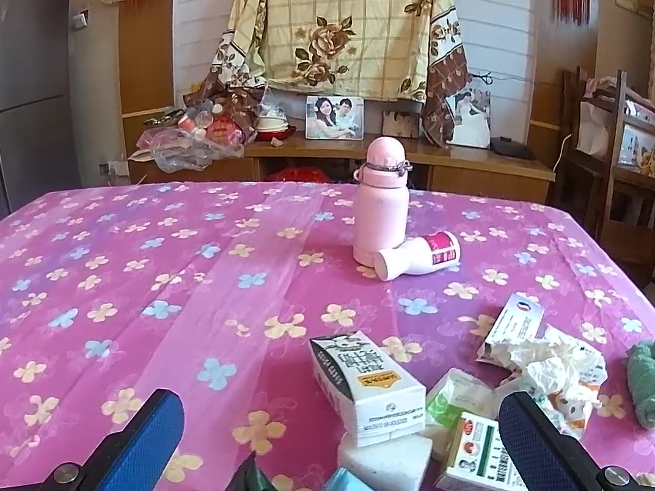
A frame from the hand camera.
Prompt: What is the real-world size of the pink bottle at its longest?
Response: 5.6 inches

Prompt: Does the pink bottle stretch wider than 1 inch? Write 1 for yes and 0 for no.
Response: 1

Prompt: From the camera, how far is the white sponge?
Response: 8.5 inches

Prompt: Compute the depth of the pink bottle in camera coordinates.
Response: 17.9 inches

